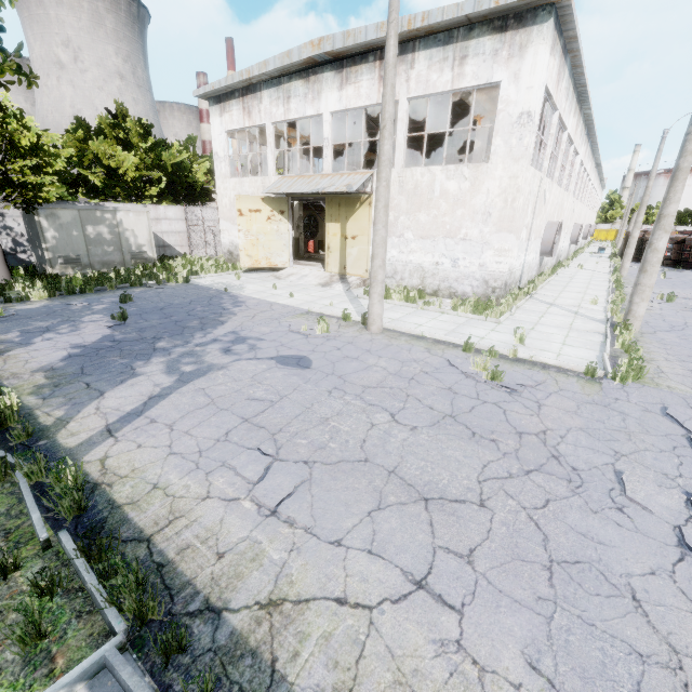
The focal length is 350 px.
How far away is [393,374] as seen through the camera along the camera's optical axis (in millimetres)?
7770

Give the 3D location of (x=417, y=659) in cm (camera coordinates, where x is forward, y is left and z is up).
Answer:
(275, -57, -248)

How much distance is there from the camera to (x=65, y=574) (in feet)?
10.8

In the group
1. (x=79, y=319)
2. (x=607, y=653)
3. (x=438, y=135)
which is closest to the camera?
(x=607, y=653)

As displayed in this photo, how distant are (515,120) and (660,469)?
12435 millimetres

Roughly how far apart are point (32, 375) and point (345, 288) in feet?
39.7

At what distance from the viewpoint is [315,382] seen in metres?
7.30

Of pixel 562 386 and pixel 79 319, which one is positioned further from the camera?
pixel 79 319

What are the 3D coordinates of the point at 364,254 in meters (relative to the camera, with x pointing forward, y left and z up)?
(17.50, -0.96, 4.62)

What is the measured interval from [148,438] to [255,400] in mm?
1828

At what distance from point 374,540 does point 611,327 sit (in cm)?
1241

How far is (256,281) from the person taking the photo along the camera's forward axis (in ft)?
59.6

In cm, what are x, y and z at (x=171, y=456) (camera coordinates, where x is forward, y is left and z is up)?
(493, 249, -158)

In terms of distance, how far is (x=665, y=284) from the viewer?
69.7 ft

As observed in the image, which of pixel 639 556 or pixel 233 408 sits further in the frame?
pixel 233 408

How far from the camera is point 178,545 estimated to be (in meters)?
3.62

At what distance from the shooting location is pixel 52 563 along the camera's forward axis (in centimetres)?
339

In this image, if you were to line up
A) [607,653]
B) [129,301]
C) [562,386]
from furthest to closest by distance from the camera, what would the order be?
1. [129,301]
2. [562,386]
3. [607,653]

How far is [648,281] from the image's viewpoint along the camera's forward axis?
10.8 m

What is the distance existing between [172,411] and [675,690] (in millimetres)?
6673

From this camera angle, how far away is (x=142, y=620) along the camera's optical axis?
2863 mm

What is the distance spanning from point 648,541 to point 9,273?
2267 centimetres

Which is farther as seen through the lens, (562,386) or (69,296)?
(69,296)
